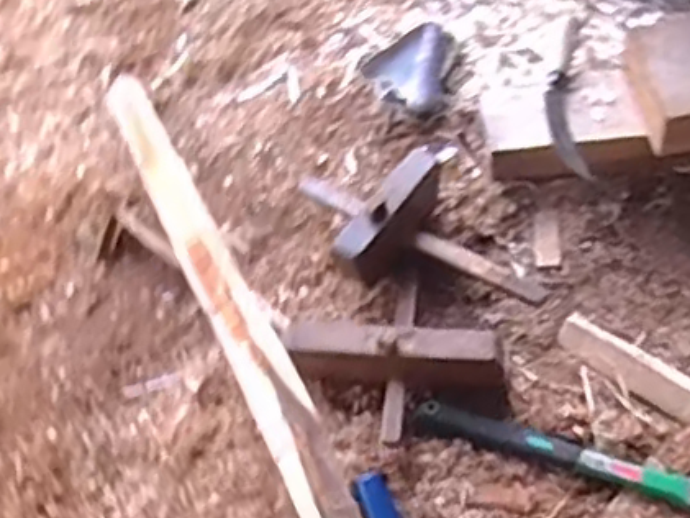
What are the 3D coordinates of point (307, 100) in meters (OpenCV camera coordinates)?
(-0.041, -0.175, 1.038)

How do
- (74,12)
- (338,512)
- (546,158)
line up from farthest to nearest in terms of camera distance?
(74,12)
(546,158)
(338,512)

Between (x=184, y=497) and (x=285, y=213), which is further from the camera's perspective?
(x=285, y=213)

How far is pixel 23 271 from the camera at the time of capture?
0.963 metres

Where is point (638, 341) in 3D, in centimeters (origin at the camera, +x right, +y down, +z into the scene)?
(26.8, 7.6, 84.3)

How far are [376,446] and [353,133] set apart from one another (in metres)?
0.363

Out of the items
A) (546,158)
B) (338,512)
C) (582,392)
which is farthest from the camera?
(546,158)

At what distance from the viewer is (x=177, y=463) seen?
82.6cm

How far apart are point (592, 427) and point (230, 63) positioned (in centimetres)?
58.5

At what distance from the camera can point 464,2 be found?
1057mm

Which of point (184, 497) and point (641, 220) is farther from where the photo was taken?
point (641, 220)

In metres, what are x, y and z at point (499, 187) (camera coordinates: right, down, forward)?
(0.156, -0.072, 0.937)

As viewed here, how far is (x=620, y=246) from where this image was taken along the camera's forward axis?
0.886 meters

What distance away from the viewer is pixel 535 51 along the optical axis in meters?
1.007

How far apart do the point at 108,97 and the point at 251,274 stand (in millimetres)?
282

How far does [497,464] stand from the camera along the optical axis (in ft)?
2.588

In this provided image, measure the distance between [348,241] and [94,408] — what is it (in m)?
0.283

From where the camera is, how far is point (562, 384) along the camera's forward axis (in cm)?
81.5

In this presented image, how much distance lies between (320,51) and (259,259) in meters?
0.281

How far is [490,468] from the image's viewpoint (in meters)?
0.787

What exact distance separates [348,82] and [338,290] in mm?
264

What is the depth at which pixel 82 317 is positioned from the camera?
94.0 centimetres

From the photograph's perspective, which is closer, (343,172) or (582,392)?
(582,392)
